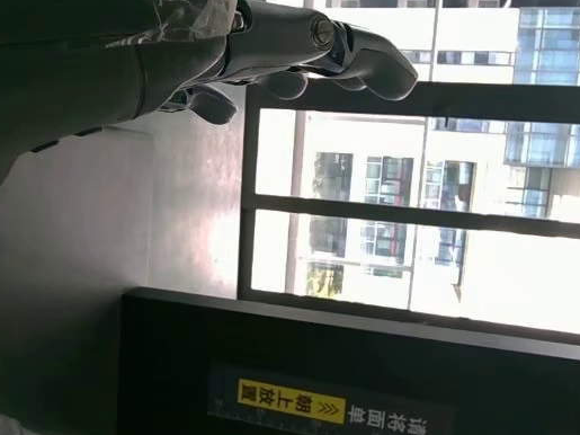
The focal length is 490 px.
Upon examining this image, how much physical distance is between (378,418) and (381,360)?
1.69 inches

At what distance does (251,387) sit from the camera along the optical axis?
1.232 ft

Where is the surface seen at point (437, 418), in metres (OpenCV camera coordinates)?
(0.104, 0.142, 0.340)

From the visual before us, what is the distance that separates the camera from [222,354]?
38.1 cm

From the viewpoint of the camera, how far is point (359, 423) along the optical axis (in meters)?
0.354

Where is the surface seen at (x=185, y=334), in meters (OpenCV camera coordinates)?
(-0.084, 0.093, 0.389)

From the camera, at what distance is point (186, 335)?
0.388 m

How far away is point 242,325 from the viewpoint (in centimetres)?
37.7

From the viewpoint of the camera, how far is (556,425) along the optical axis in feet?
1.049

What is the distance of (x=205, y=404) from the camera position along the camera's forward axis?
38.6 cm

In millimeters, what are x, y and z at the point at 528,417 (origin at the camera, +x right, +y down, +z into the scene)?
(161, 135, 324)

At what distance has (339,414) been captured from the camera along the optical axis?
358mm

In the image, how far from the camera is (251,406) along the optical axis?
1.234 feet

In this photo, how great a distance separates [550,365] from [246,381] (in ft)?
0.712

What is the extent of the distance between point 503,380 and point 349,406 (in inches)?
4.30
